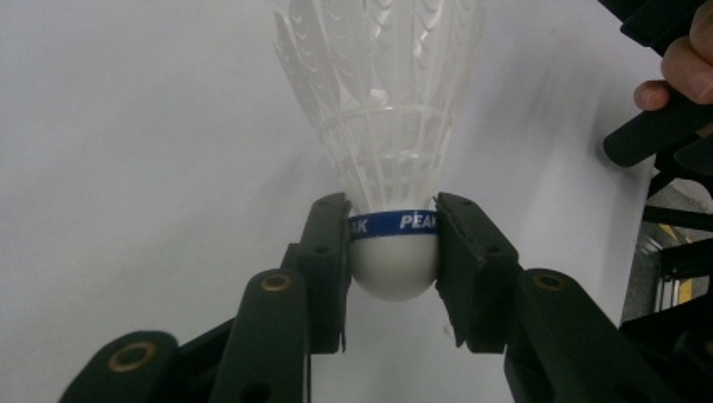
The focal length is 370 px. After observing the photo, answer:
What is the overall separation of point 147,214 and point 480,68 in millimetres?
202

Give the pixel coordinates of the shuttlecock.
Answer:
(394, 160)

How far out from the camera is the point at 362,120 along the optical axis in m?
0.08

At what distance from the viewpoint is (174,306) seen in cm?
12.5

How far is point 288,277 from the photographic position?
0.07m

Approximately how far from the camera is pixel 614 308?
192 millimetres

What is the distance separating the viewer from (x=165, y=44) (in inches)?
6.40

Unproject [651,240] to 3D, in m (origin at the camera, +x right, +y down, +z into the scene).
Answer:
(1.095, 0.145, 1.345)

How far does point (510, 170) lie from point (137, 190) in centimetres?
18.2

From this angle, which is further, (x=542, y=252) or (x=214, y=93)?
(x=542, y=252)

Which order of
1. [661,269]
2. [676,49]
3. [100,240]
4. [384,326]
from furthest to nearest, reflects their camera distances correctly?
[661,269]
[676,49]
[384,326]
[100,240]

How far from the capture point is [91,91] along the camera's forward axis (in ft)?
0.47

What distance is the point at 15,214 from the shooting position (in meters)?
0.12

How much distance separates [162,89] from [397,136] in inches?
4.71

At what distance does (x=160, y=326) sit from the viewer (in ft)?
0.40

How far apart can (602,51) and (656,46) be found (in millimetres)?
118

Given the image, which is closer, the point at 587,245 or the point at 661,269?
the point at 587,245

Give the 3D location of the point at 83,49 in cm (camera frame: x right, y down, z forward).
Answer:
(-11.3, -6.3, 14.9)
